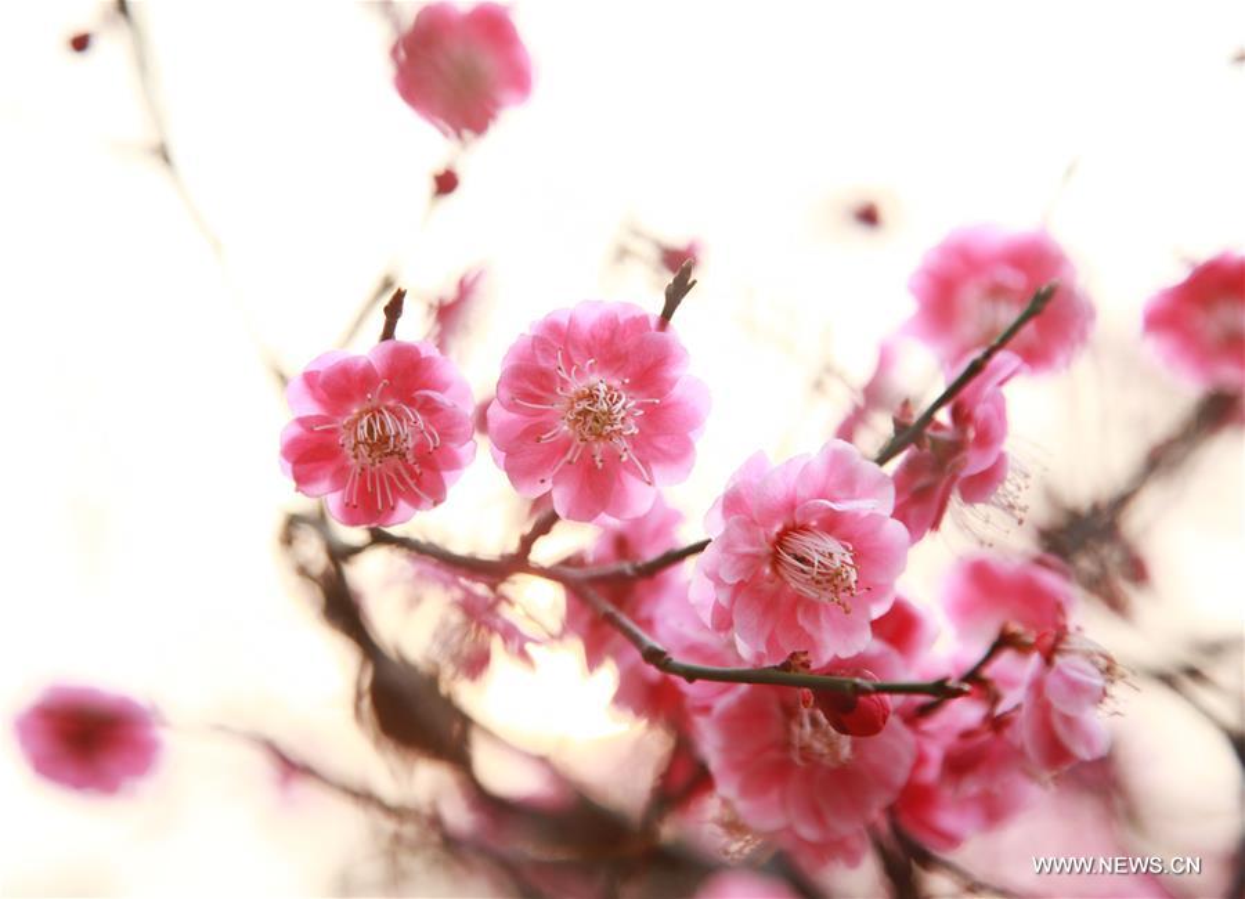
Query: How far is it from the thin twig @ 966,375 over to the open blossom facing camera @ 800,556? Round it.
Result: 1in.
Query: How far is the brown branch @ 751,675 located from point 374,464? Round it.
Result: 2in.
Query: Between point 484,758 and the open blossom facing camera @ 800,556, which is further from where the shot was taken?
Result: Point 484,758.
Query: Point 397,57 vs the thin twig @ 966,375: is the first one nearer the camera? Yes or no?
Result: No.
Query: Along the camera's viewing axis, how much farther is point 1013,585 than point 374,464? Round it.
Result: 2in.
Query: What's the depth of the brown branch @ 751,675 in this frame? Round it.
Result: 7in.
